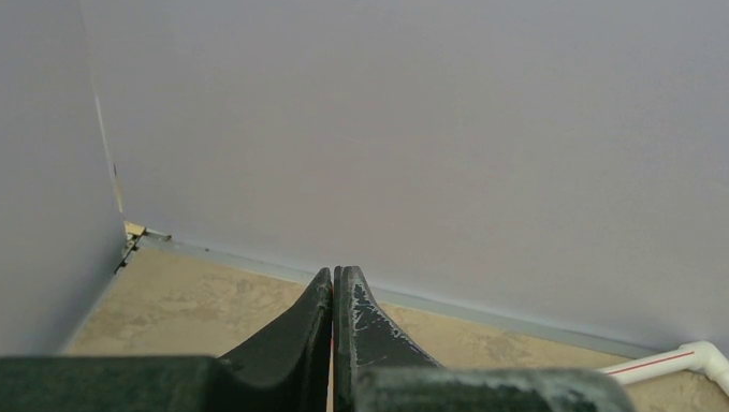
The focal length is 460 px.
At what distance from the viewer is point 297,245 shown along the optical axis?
2.004 ft

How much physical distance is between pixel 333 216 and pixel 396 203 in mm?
82

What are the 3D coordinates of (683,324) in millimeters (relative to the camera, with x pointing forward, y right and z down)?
(602, 420, 156)

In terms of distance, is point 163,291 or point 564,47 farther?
point 163,291

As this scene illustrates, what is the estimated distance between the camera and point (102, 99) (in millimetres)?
504

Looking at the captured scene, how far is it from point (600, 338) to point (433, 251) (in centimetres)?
28.0

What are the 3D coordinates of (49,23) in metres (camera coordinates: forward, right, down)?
(0.407, -0.282, -0.164)

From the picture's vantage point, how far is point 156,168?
0.562 m

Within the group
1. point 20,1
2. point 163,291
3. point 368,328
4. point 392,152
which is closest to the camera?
point 368,328

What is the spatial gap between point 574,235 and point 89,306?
1.875 feet

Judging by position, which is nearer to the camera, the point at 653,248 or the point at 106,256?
the point at 653,248

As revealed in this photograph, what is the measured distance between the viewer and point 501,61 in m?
0.412

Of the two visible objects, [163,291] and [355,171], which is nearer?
[355,171]

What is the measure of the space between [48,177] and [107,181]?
0.110 meters

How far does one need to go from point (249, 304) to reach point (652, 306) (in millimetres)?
513

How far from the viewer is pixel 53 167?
17.99 inches

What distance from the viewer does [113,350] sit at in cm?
50.1

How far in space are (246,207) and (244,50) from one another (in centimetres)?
20.7

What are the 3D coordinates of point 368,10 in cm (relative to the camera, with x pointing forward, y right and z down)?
(40.0, 0.4, -17.2)

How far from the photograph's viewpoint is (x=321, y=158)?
1.682 feet

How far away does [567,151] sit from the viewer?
0.460 m

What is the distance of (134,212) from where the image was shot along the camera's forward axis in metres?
0.619

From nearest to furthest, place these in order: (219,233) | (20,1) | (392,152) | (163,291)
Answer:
(20,1) < (392,152) < (163,291) < (219,233)
